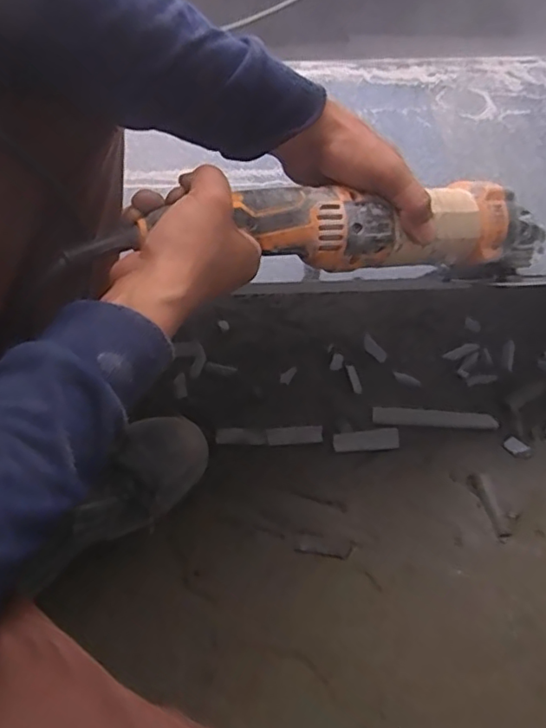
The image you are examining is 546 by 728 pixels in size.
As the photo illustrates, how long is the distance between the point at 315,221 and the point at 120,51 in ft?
0.563

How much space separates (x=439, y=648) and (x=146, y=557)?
0.315 metres

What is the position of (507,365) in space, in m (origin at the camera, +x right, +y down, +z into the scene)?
(0.303, 0.002, 0.734)

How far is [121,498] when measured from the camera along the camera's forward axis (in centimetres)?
56.1

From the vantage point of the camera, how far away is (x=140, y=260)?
364mm

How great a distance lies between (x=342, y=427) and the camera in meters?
0.676

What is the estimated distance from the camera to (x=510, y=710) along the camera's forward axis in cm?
52.6

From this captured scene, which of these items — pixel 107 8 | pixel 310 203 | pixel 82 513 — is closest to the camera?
pixel 107 8

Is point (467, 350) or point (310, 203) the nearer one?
point (310, 203)

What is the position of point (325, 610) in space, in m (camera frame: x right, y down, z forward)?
(0.054, 0.255, 0.586)

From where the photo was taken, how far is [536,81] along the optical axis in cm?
73.3

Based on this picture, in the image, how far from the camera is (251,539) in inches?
24.61

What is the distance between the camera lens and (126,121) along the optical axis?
1.292 feet

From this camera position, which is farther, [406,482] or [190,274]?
[406,482]

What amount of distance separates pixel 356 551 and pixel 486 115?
0.546 meters

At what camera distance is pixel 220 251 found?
1.220 ft

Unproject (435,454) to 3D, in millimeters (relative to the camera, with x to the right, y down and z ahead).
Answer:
(189, 105, 660)

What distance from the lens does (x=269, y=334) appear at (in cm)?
75.9

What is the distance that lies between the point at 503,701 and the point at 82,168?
587 millimetres

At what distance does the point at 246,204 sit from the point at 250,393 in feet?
1.090

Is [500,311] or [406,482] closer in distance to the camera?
[406,482]

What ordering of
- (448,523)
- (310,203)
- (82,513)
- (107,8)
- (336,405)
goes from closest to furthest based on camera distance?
(107,8) < (310,203) < (82,513) < (448,523) < (336,405)

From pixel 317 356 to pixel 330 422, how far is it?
101 mm
